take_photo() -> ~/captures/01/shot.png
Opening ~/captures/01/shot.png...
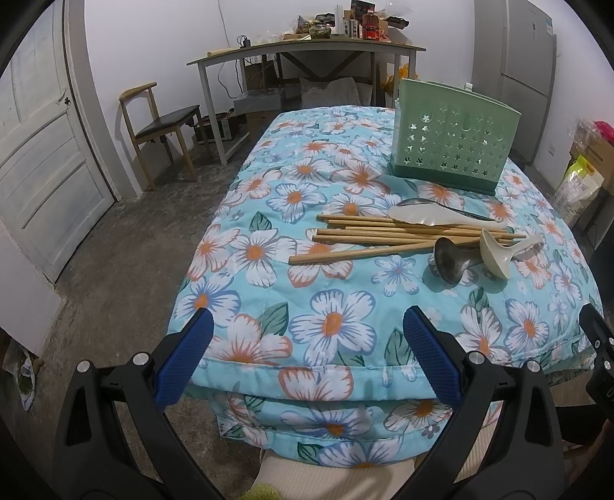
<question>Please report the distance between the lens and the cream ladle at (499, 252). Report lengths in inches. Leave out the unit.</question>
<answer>7.4</answer>
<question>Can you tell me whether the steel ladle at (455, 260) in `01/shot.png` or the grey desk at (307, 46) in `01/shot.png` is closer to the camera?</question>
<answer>steel ladle</answer>
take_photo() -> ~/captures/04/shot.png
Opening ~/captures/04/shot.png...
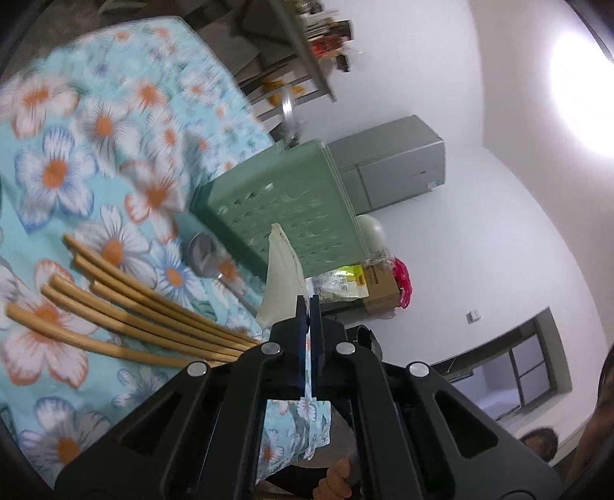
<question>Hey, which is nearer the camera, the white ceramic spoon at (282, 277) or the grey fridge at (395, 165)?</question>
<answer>white ceramic spoon</answer>
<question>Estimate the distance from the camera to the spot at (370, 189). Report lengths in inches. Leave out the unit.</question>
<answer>86.5</answer>
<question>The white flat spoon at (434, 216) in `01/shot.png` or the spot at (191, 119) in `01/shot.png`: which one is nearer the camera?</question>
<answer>white flat spoon at (434, 216) in `01/shot.png`</answer>
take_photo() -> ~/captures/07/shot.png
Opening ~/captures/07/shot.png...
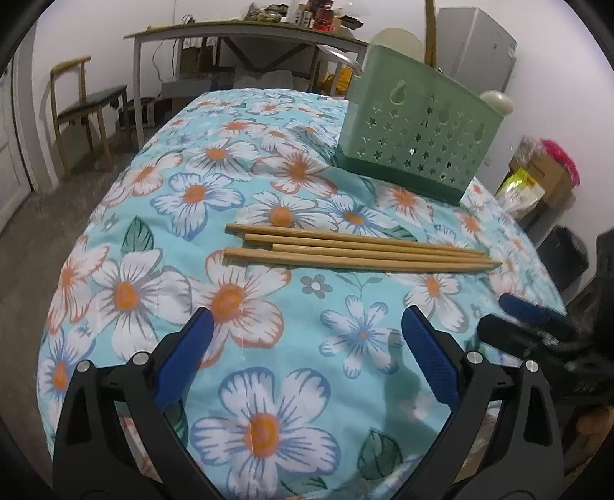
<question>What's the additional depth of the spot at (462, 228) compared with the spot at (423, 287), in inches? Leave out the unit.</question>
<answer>3.0</answer>
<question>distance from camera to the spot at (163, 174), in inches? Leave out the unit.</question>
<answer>6.2</answer>
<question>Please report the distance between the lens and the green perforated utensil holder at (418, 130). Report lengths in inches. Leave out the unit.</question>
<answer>7.9</answer>
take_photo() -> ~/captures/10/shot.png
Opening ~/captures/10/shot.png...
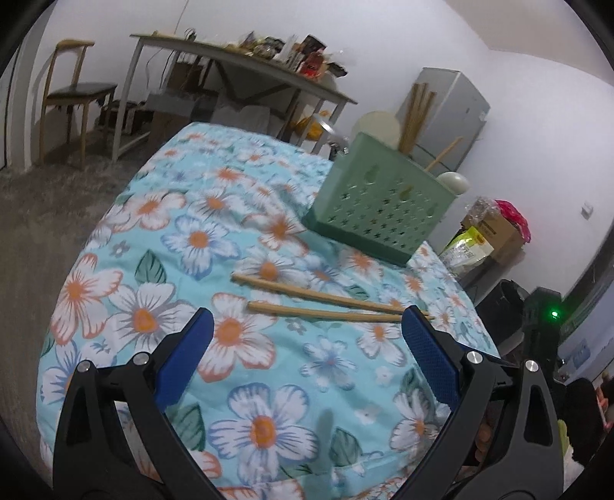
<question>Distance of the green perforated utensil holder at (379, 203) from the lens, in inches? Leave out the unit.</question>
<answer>11.1</answer>
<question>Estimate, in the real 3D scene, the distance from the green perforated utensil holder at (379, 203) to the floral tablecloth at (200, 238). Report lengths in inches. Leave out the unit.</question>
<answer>8.3</answer>
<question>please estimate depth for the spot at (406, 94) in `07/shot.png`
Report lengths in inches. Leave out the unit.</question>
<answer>6.9</answer>
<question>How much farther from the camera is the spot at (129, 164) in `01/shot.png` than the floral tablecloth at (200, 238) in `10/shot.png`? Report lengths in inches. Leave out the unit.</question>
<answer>37.6</answer>
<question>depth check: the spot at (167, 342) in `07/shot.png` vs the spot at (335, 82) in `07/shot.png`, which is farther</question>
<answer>spot at (335, 82) in `07/shot.png`</answer>
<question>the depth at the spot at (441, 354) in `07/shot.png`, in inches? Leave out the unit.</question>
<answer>2.8</answer>
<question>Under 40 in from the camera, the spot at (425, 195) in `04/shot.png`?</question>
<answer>no</answer>
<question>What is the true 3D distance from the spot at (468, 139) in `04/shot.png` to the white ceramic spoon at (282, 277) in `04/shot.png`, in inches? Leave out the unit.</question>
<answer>134.4</answer>
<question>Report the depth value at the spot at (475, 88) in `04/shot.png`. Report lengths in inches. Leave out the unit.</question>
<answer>72.0</answer>
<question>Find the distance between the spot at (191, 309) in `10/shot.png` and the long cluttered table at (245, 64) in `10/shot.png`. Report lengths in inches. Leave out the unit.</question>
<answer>43.0</answer>
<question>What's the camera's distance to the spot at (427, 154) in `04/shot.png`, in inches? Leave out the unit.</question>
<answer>74.3</answer>
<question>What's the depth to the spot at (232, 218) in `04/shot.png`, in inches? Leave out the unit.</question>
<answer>8.9</answer>
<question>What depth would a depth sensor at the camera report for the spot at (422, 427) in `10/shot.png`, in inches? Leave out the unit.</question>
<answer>5.4</answer>
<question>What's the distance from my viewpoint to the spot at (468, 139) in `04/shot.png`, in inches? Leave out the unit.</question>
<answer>94.0</answer>
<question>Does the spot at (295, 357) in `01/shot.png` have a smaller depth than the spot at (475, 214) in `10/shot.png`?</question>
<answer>yes</answer>
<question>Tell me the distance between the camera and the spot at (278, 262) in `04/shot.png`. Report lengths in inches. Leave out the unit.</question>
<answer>5.7</answer>
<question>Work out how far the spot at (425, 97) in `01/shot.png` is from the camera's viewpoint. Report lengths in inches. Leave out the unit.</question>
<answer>8.5</answer>
